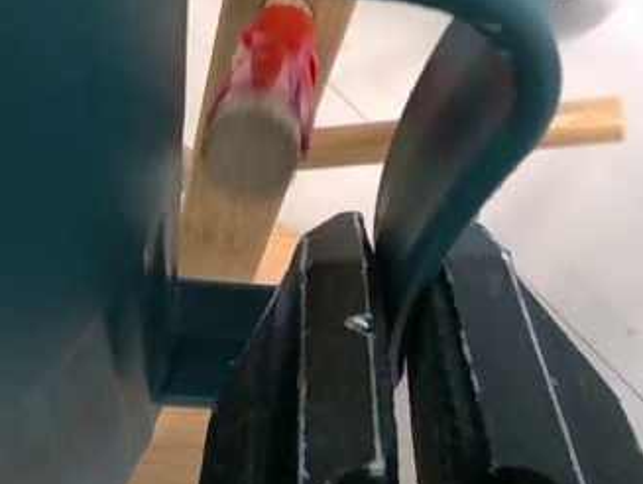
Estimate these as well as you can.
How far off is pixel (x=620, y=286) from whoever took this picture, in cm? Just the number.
30.9
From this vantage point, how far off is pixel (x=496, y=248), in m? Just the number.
0.079
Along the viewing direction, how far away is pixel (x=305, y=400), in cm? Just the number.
6.5
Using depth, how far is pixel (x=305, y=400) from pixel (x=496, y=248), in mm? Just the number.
26
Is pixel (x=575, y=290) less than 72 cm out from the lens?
yes
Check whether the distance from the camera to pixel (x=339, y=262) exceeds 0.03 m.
yes
